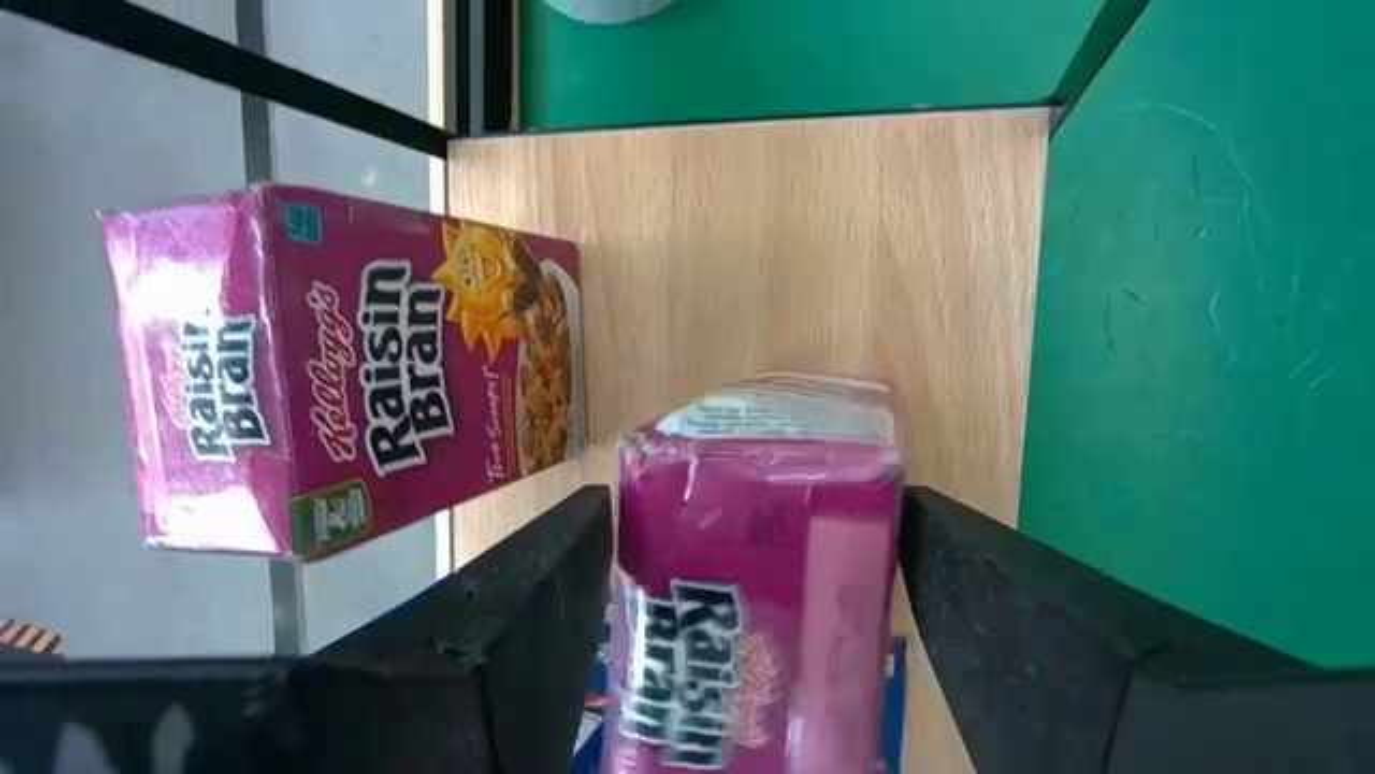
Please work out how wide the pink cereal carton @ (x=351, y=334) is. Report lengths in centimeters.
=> 7.1 centimeters
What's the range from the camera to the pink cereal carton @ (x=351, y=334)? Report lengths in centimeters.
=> 14.4 centimeters
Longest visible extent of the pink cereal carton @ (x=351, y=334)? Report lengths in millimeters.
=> 120 millimeters
